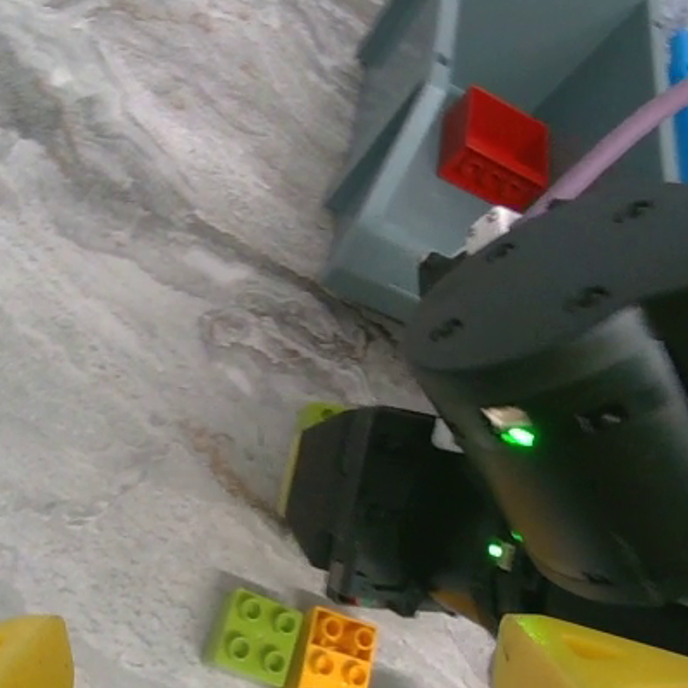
Nudge the red lego located at (493,146) a little rightward in the picture: are the green lego located at (254,635) and the red lego located at (493,146) then closer together or further apart?
1) closer together
2) further apart
2
To shift the view from the green lego located at (254,635) toward the red lego located at (493,146), should the camera pan right or left?
1) right
2) left
1
Which has less clearance from the photo's bottom edge, the red lego located at (493,146) or the green lego located at (254,635)?
1) the green lego
2) the red lego
1
Which wording, closer to or farther from, turns 'the green lego located at (254,635) is ___ the lens than the red lego located at (493,146)' into a correct statement?
1) closer to
2) farther from
1
